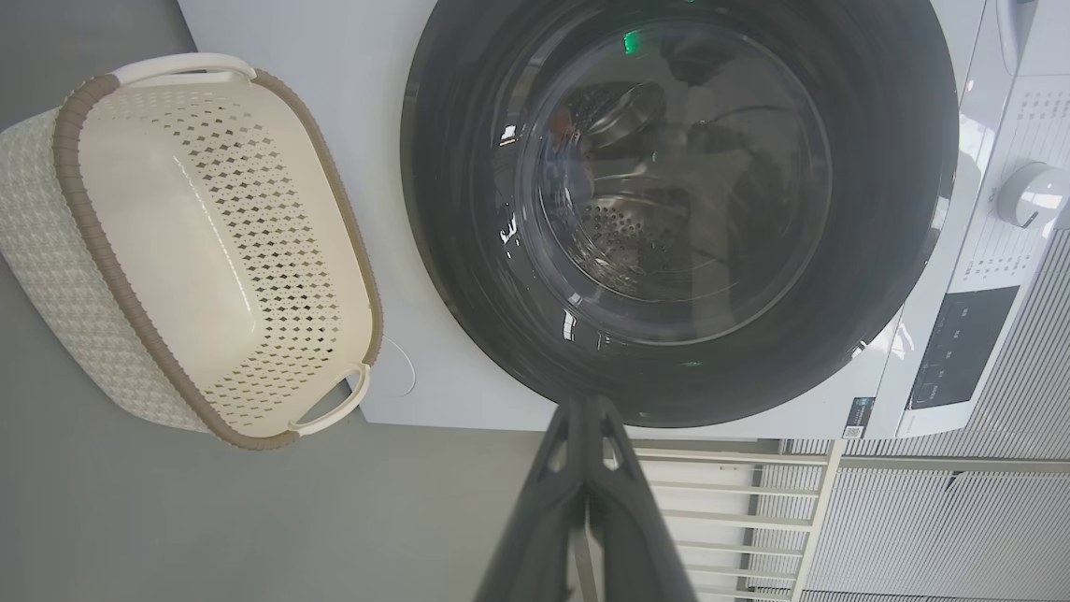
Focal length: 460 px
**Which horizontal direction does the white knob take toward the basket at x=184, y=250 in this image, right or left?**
left

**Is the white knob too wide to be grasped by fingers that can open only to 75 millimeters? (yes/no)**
no

